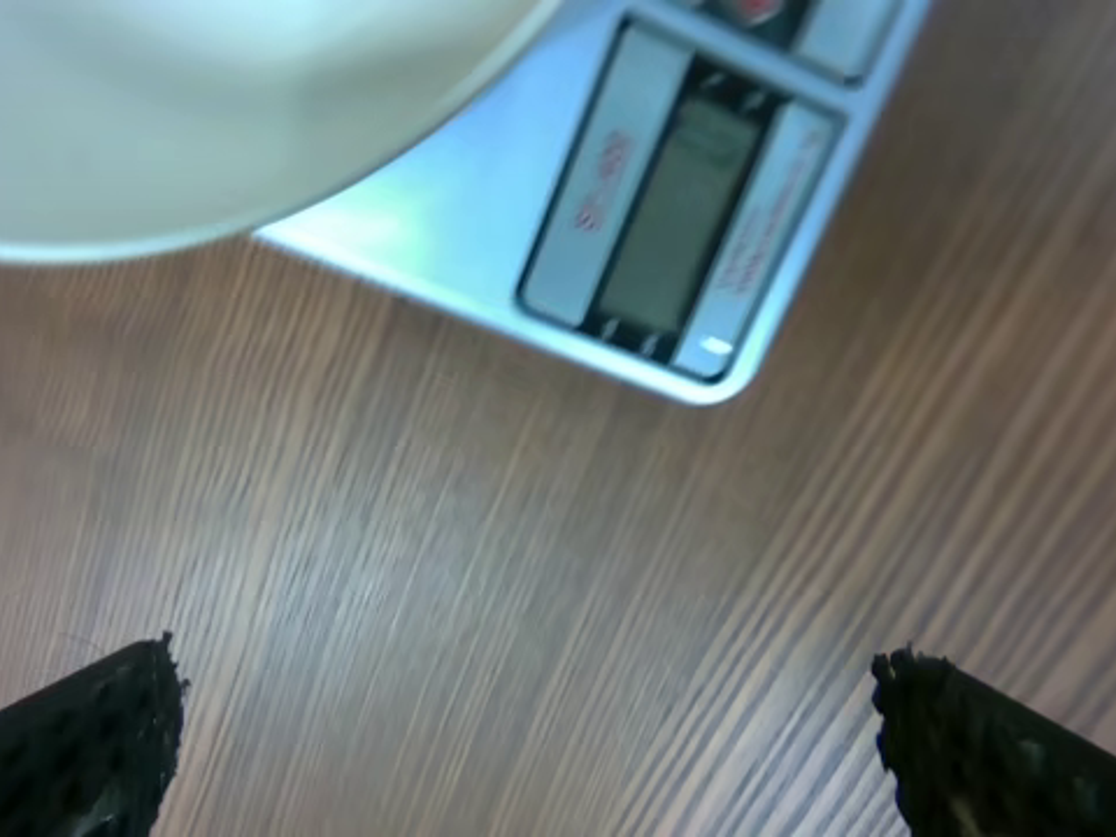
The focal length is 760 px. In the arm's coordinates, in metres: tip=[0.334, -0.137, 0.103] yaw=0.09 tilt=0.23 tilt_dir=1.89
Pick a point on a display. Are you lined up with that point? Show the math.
Display: pixel (656, 270)
Where the gripper would land: (569, 450)
Gap right in the image ≈ 0.021 m
Gap up in the image ≈ 0.049 m
Image right, in the arm's axes = (cos(yaw), sin(yaw)) = (cos(0.09), sin(0.09)) = (0.996, 0.090)
Image up, in the arm's axes = (-sin(yaw), cos(yaw)) = (-0.090, 0.996)
Move = gap right × image right + gap up × image up = 0.021 × (0.996, 0.090) + 0.049 × (-0.090, 0.996) = (0.017, 0.051) m
Goal = tip + move = (0.334, -0.137) + (0.017, 0.051) = (0.351, -0.086) m
Length of the move = √(0.017² + 0.051²) = 0.054 m
Lined up (within 0.02 m)? 0.054 ≥ 0.02, so no
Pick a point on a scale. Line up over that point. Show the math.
Scale: pixel (601, 217)
Where the gripper would land: (569, 450)
Gap right in the image ≈ 0.007 m
Gap up in the image ≈ 0.061 m
Image right, in the arm's axes = (cos(yaw), sin(yaw)) = (cos(0.09), sin(0.09)) = (0.996, 0.090)
Image up, in the arm's axes = (-sin(yaw), cos(yaw)) = (-0.090, 0.996)
Move = gap right × image right + gap up × image up = 0.007 × (0.996, 0.090) + 0.061 × (-0.090, 0.996) = (0.001, 0.061) m
Goal = tip + move = (0.334, -0.137) + (0.001, 0.061) = (0.335, -0.076) m
Length of the move = √(0.001² + 0.061²) = 0.061 m
Lined up to begin with (within 0.02 m)? 0.061 ≥ 0.02, so no
